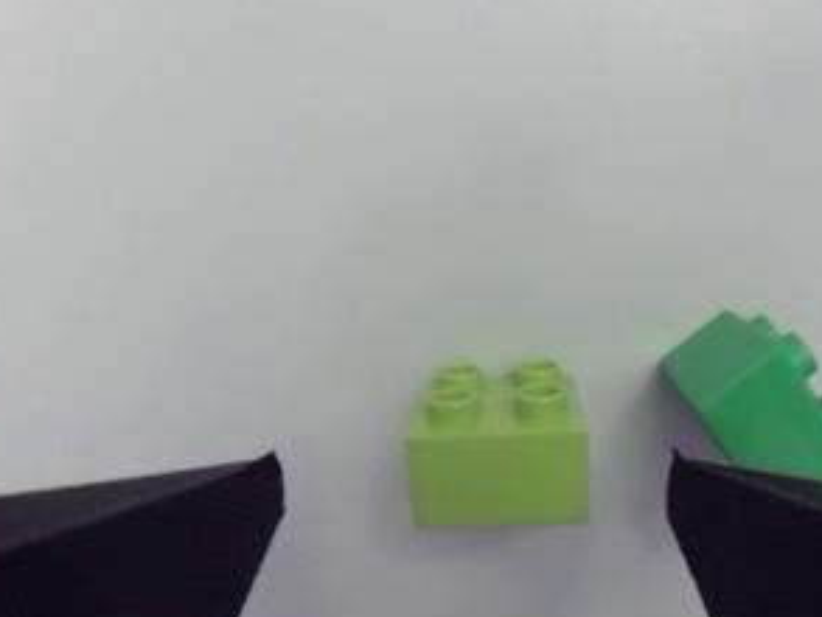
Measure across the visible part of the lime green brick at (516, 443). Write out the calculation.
True span ≈ 3.0 cm
Edge pixels: (405, 443), (587, 443)
Span in pixels = 587 - 405 = 182 px
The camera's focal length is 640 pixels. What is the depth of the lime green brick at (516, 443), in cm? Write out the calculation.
Depth = focal length × true span / span in pixels = 640 × 3.0 / 182 = 10.5 cm
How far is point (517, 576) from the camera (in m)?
0.146
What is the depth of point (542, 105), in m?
0.124
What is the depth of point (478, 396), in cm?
11.8
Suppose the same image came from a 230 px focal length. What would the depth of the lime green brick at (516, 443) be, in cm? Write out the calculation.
Depth = focal length × true span / span in pixels = 230 × 3.0 / 182 = 3.8 cm
